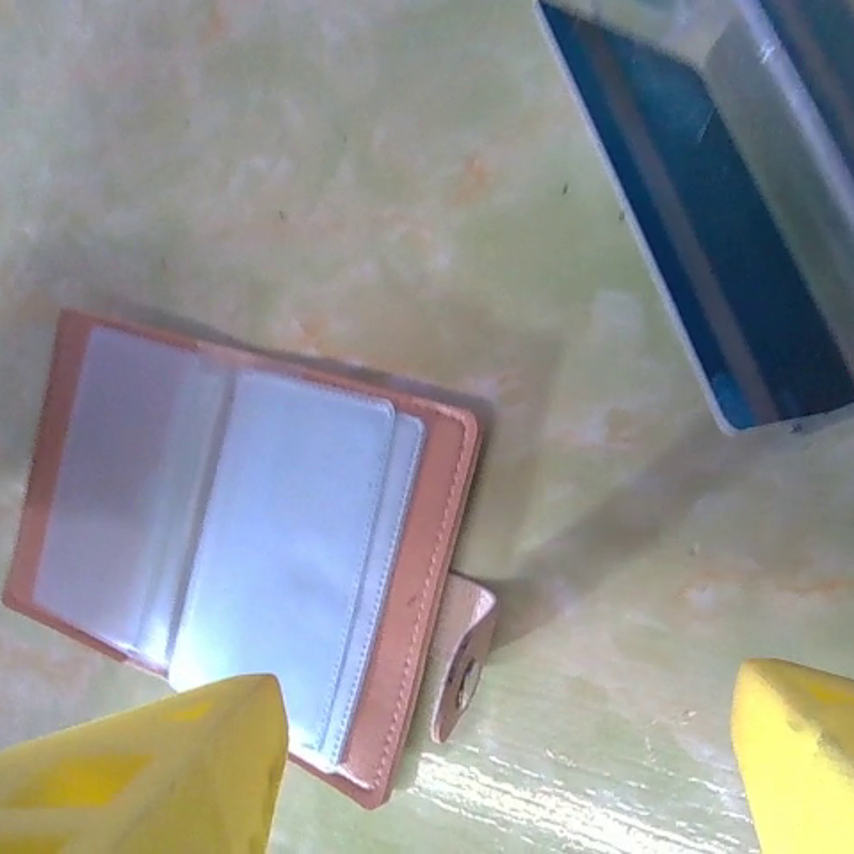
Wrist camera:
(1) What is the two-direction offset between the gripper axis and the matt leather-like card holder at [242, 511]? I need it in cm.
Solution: 7 to the left, 3 down
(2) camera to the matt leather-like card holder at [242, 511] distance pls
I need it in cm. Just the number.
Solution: 20
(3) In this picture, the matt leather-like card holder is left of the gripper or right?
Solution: left
